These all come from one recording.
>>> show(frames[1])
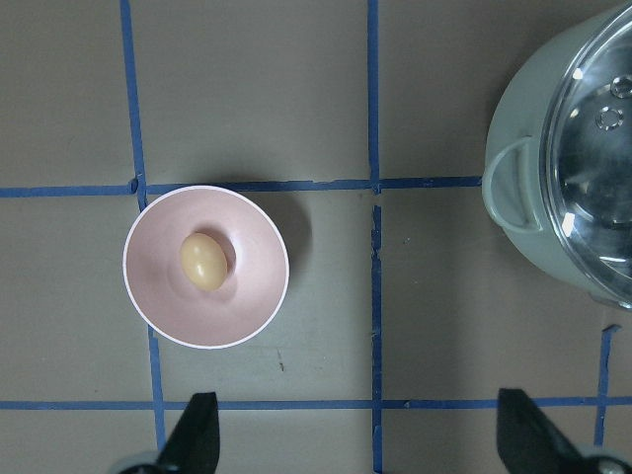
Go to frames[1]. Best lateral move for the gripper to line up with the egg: left.
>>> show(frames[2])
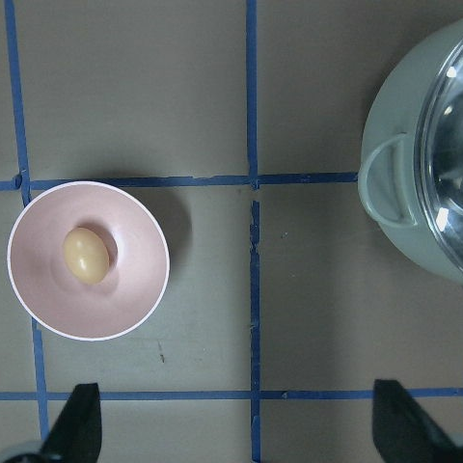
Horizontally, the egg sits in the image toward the left.
